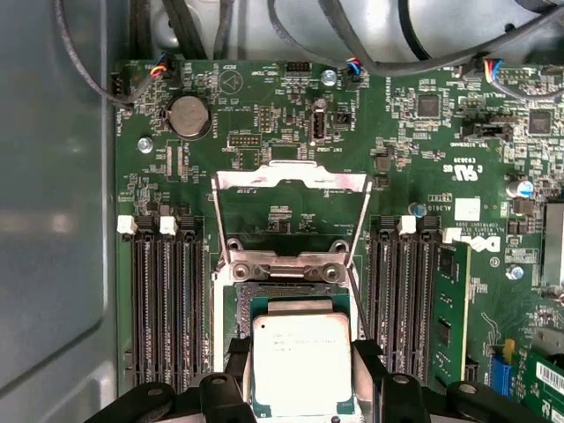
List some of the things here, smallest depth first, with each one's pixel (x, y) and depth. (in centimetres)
1. gray cable: [278, 26], 13.0 cm
2. green motherboard: [448, 257], 16.3 cm
3. gray cable: [396, 70], 16.8 cm
4. silver capacitor: [524, 189], 17.2 cm
5. gray cable: [549, 97], 17.2 cm
6. silver capacitor: [416, 209], 17.4 cm
7. blue connector: [500, 371], 17.7 cm
8. black memory slot: [428, 244], 17.8 cm
9. black memory slot: [184, 248], 18.0 cm
10. black memory slot: [387, 258], 18.0 cm
11. silver capacitor: [514, 272], 18.1 cm
12. black memory slot: [373, 287], 18.1 cm
13. black memory slot: [166, 273], 18.2 cm
14. black memory slot: [144, 286], 18.2 cm
15. black memory slot: [405, 319], 18.2 cm
16. black memory slot: [197, 295], 18.3 cm
17. gray cable: [220, 46], 19.0 cm

